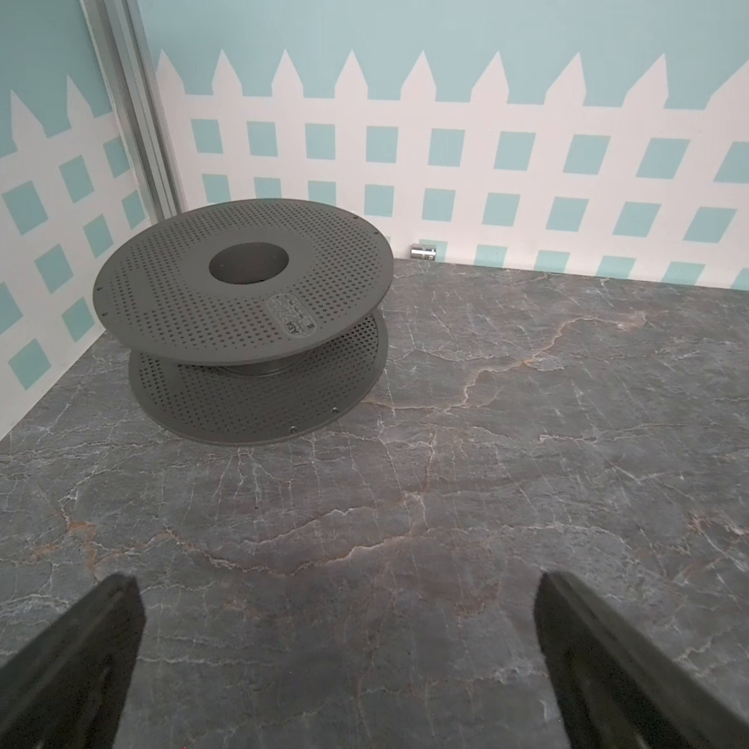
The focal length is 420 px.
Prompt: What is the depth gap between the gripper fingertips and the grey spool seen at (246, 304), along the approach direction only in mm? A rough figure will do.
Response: About 172 mm

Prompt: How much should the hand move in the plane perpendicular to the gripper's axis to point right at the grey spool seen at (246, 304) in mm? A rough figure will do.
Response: Left: 50 mm and up: 6 mm

